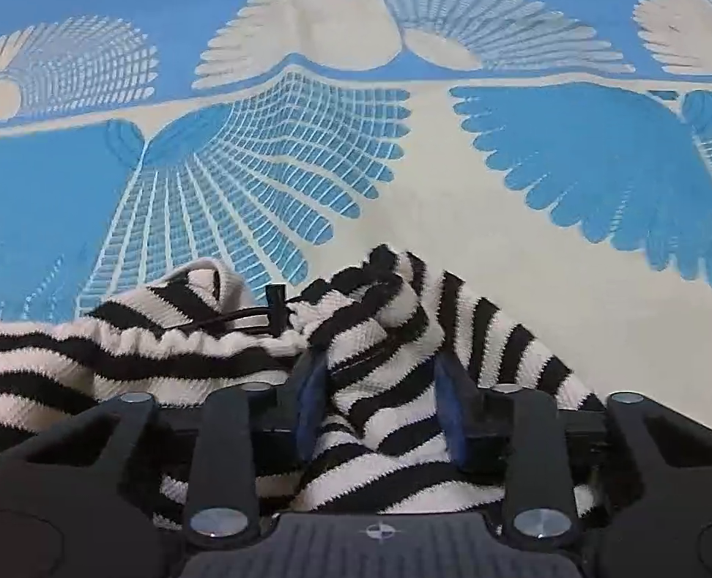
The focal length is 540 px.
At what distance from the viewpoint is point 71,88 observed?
1.020 feet

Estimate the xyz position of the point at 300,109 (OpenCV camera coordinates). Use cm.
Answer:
(-2.9, -9.3, 27.4)

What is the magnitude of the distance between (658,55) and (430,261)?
0.244 m

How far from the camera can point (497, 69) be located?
29.1 cm

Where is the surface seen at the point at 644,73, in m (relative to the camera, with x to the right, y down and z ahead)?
(0.181, -0.132, 0.290)

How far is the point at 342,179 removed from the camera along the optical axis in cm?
24.1

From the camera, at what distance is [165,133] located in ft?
0.889

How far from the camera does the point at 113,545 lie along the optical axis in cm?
5.3

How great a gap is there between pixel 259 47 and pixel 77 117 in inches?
4.83

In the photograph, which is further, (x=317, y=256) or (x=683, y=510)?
(x=317, y=256)

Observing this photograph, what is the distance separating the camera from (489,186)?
0.769 feet

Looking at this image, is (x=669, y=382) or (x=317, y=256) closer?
(x=669, y=382)

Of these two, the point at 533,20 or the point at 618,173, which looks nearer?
the point at 618,173

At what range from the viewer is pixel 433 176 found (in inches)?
9.42

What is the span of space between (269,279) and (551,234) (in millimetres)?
116

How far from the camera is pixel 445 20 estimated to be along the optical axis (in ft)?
1.077

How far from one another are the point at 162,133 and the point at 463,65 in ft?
0.571
